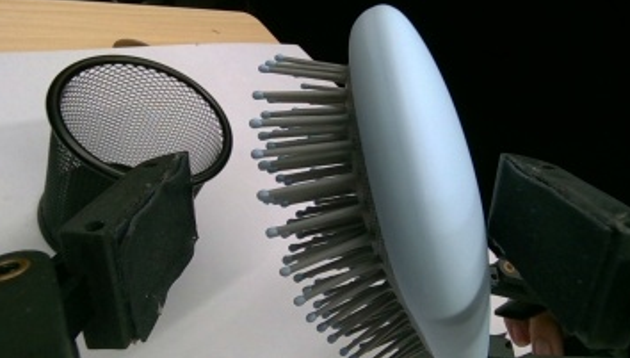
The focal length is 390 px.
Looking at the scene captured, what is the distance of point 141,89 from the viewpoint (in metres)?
0.229

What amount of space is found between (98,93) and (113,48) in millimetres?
177

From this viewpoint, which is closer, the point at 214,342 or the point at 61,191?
the point at 61,191

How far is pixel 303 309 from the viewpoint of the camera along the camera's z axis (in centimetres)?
30.0

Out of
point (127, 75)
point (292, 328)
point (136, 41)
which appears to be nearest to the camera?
point (127, 75)

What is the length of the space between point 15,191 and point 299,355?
214mm

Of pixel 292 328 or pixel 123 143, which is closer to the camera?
pixel 123 143

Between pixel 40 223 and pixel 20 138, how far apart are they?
0.069 m

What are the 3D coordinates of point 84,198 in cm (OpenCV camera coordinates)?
(-11.3, 1.0, 19.0)

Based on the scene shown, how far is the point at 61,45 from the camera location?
0.356 m

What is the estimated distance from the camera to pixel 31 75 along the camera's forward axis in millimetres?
293

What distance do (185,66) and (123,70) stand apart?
0.195 metres

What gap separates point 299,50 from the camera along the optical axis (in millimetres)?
576

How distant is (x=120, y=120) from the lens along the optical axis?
0.240 meters

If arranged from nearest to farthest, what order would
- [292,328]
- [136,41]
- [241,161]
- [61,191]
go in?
1. [61,191]
2. [292,328]
3. [241,161]
4. [136,41]

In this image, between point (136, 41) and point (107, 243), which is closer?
point (107, 243)

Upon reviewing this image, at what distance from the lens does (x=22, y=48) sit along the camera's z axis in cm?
32.8

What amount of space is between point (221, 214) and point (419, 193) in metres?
0.262

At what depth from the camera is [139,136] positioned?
0.253 metres

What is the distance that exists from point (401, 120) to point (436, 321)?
42mm

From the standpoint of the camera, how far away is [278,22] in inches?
52.24

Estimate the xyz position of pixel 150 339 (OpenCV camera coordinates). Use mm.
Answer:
(-97, 95, 229)

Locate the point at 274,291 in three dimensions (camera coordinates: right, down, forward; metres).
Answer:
(-0.030, 0.086, 0.296)
